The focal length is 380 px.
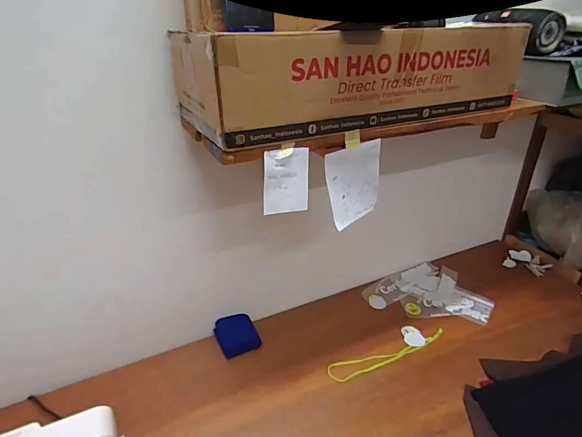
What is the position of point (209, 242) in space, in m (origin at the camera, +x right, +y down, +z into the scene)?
(-0.245, 0.072, 1.130)

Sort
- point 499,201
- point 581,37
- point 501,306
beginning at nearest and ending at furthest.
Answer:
point 581,37
point 501,306
point 499,201

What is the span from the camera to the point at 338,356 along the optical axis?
1.044 metres

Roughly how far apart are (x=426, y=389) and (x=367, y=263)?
0.469 meters

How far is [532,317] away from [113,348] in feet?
4.253

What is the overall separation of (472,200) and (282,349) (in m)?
0.902

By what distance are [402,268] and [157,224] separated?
87.3cm

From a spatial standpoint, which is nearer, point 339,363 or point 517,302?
point 339,363

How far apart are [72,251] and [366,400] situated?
811 mm

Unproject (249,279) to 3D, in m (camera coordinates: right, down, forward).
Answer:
(-0.129, 0.191, 1.172)

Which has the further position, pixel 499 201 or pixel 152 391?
pixel 499 201

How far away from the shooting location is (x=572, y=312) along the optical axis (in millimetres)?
1218

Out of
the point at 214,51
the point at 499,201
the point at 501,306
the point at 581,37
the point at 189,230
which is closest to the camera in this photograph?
the point at 214,51

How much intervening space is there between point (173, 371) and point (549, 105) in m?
1.116

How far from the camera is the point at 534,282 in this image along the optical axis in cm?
136.0

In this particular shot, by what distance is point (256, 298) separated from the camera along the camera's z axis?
117.5 centimetres

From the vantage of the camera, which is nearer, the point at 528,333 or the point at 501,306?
the point at 528,333

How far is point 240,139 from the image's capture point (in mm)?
553

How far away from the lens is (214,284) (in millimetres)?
1143

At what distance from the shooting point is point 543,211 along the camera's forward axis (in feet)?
4.753

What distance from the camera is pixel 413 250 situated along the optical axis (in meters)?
1.396

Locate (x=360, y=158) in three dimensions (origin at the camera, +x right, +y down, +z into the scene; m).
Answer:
(0.124, -0.107, 0.672)

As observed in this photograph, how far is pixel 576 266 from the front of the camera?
1337mm
